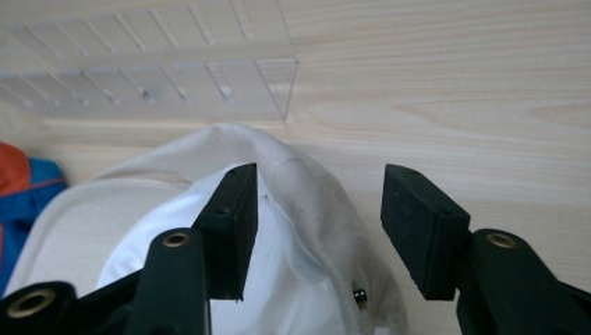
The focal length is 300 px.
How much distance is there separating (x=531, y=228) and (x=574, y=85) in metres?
0.109

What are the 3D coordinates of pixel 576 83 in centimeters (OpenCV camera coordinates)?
(18.9, -5.6, 20.2)

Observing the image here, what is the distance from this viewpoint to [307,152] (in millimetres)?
234

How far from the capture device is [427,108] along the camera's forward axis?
8.77 inches

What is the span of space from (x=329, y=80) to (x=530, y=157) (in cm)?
15.3

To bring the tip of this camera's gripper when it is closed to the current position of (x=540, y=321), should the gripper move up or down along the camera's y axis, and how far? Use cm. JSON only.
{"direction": "down", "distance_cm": 1.8}

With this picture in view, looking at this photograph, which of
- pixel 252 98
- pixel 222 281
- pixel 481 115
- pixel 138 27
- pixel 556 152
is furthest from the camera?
pixel 138 27

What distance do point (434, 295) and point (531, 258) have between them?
0.024 meters

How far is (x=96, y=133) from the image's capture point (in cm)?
30.7

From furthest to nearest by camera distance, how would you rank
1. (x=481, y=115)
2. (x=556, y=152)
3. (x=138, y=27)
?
(x=138, y=27)
(x=481, y=115)
(x=556, y=152)

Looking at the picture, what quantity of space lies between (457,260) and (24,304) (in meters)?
0.089

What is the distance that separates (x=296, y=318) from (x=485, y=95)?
0.650 ft

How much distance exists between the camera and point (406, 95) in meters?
0.232

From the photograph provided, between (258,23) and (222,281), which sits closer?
(222,281)

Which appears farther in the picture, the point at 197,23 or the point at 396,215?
the point at 197,23

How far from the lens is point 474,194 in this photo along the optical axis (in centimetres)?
18.7

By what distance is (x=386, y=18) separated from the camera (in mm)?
272

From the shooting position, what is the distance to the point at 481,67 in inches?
8.89

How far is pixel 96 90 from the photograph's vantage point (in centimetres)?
26.7

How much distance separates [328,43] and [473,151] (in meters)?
0.155

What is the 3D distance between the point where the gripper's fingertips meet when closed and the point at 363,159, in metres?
0.114

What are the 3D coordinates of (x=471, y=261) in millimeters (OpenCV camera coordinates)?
(39, 21, 66)

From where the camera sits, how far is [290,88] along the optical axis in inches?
10.44

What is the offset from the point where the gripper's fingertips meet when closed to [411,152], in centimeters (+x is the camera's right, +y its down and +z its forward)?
(7.3, -1.6, 9.8)

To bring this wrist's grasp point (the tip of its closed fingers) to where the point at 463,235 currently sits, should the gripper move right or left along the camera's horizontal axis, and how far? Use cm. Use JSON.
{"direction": "right", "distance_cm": 3.1}

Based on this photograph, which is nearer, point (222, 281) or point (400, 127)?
point (222, 281)

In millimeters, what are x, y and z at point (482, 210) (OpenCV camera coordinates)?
(113, 26, 182)
